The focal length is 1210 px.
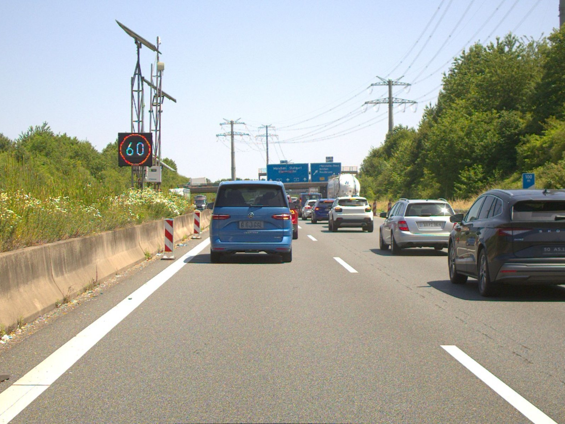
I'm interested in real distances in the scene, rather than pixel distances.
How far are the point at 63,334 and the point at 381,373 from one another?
164 inches

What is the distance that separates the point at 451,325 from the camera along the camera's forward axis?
1404cm

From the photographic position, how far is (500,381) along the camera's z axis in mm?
9797

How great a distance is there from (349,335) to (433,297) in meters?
5.01

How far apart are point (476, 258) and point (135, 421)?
11929 mm

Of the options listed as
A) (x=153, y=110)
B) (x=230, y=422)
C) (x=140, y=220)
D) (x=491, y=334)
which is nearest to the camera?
(x=230, y=422)

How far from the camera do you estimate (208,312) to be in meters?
15.6

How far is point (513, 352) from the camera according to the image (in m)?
11.7

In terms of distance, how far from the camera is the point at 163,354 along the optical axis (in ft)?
38.0

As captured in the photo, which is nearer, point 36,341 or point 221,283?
point 36,341

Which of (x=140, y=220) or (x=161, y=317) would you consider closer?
(x=161, y=317)

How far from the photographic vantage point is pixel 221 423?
802 cm

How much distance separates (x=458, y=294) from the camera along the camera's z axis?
726 inches

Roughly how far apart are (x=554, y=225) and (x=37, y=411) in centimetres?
1024

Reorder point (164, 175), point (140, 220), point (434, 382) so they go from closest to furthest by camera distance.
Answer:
point (434, 382) → point (140, 220) → point (164, 175)

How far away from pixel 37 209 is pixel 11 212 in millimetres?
1729

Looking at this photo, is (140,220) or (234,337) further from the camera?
(140,220)

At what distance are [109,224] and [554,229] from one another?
369 inches

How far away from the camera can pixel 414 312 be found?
15625mm

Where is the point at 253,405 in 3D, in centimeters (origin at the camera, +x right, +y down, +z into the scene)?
(-21, 139, 873)

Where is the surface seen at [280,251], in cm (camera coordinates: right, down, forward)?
(-5, 91, 2778)

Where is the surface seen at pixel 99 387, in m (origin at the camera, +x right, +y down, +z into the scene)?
(-1.45, 1.38, 9.59)

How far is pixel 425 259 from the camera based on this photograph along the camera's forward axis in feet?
92.7
